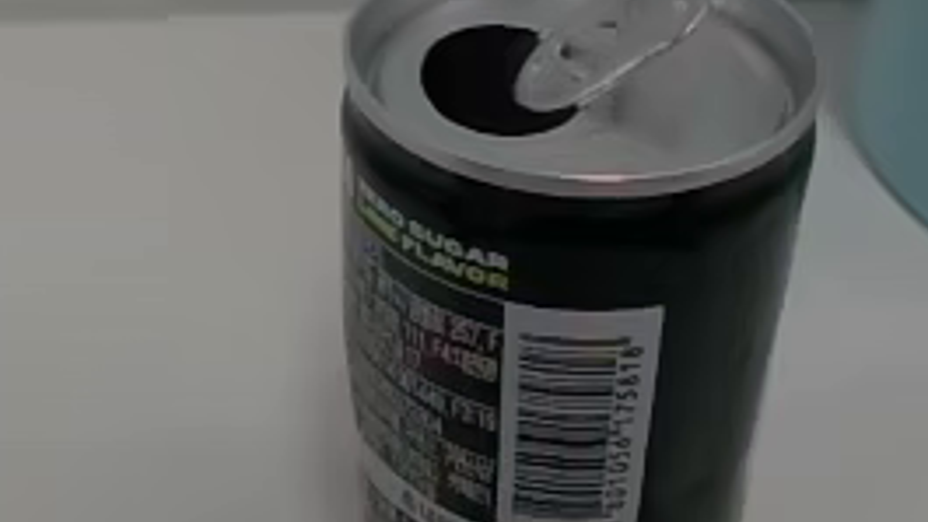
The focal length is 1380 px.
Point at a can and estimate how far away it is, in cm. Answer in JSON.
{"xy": [569, 239], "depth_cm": 13.6}
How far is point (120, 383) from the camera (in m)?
0.256
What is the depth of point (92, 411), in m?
0.250
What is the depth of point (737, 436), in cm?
16.5
